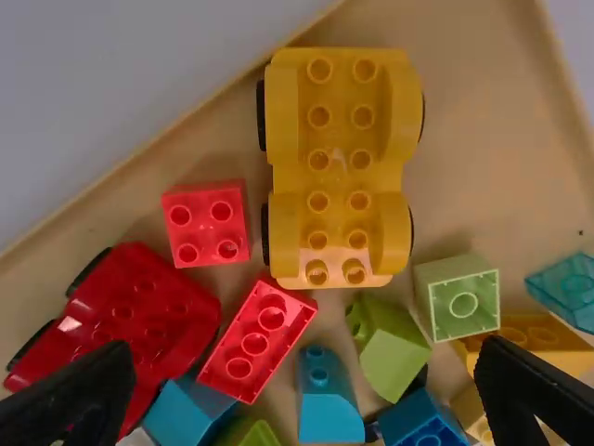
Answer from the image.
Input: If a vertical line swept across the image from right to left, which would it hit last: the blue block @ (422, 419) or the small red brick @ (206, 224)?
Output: the small red brick
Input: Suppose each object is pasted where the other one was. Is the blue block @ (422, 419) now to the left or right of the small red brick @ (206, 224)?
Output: left
